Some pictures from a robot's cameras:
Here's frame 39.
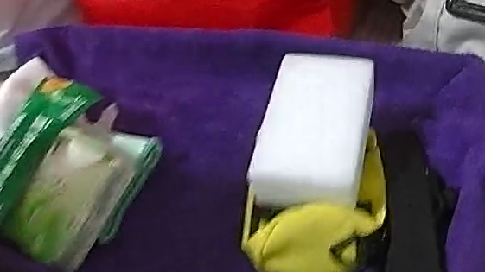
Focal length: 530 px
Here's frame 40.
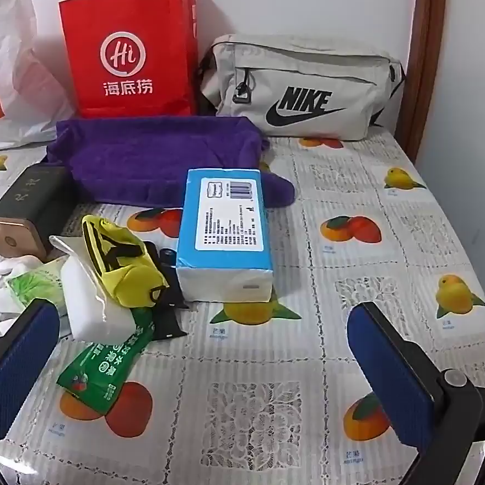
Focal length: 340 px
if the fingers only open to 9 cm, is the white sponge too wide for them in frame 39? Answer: no
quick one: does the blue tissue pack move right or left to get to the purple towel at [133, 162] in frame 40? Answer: left
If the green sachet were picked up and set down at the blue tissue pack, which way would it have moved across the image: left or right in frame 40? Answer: right
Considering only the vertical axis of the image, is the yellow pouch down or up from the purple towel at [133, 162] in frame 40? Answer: down
